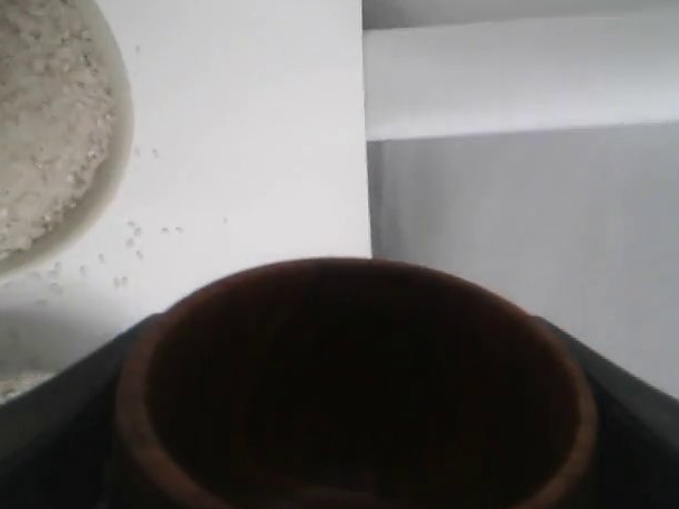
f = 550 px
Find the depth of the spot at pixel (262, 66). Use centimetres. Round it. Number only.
34
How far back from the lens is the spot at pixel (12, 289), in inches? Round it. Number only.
9
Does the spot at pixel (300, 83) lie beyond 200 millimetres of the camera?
yes
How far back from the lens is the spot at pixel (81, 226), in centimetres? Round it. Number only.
21
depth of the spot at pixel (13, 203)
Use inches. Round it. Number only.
8
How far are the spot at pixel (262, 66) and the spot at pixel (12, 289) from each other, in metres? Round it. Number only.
0.19
